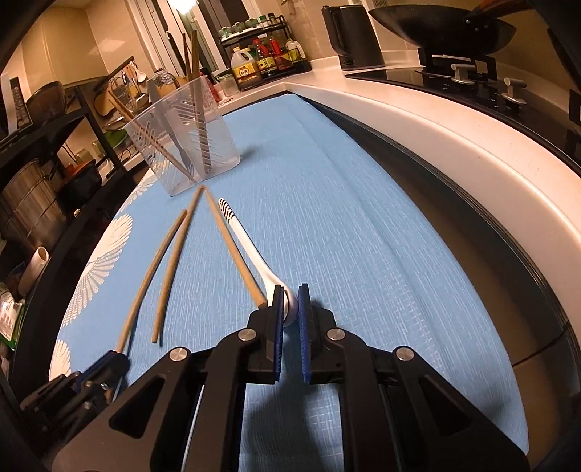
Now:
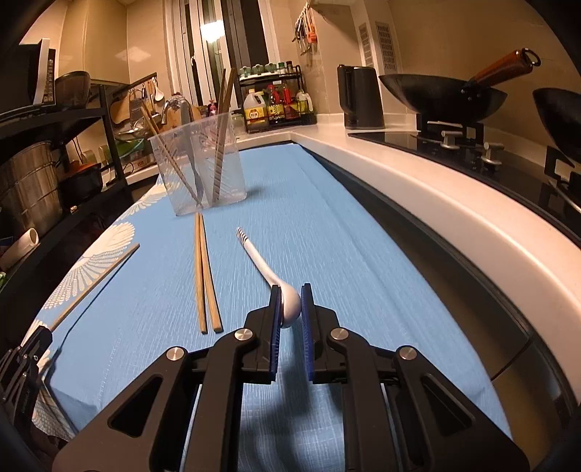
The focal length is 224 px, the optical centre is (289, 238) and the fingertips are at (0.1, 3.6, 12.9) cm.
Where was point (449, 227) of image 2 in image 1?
[472, 178]
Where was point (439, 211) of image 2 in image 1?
[458, 158]
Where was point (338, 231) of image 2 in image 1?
[342, 192]
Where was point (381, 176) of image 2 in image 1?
[385, 118]
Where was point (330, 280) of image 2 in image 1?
[335, 260]
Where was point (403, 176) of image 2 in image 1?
[411, 117]
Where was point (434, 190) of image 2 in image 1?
[449, 132]
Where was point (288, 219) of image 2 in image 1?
[284, 183]
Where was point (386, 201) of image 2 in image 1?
[395, 145]
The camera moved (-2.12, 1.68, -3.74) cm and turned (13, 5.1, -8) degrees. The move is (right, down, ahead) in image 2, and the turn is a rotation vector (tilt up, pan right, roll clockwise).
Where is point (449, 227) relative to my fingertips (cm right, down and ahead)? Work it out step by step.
Match in image 1: (472, 178)
Lens distortion: too large to triangulate
Depth by eye ≈ 16.2 cm
Right of the camera ≈ 14.2 cm
Down from the camera ≈ -0.9 cm
Offset = (right, down, depth) - fingertips = (14.2, -0.9, 16.2) - (0.1, 3.6, 12.9) = (14.1, -4.5, 3.3) cm
Would closing now pinch that exact spot? no
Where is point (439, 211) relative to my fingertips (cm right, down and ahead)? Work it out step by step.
Match in image 1: (458, 158)
Lens distortion: too large to triangulate
Depth by eye ≈ 17.1 cm
Right of the camera ≈ 13.8 cm
Down from the camera ≈ -2.4 cm
Offset = (right, down, depth) - fingertips = (13.8, -2.4, 17.1) - (0.1, 3.6, 12.9) = (13.7, -6.0, 4.2) cm
Would closing now pinch that exact spot? no
